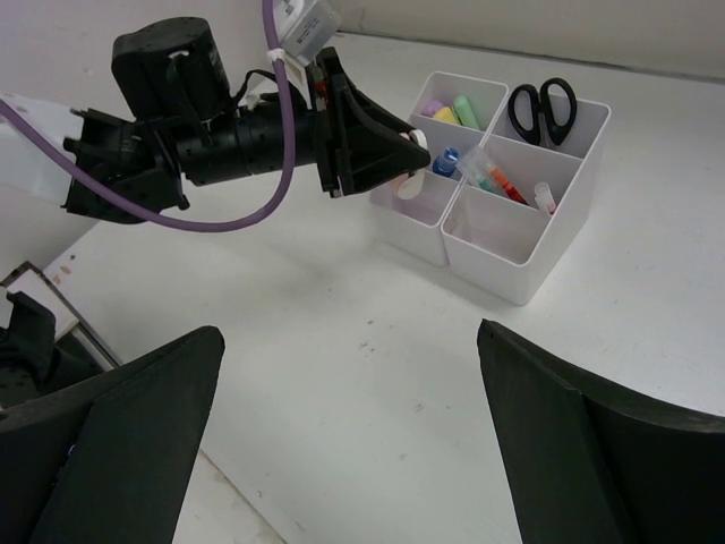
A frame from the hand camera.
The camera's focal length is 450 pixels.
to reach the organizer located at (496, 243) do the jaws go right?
Yes

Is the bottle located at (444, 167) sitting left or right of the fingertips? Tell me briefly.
right

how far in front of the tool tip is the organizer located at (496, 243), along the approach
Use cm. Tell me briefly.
Approximately 24.5 cm.

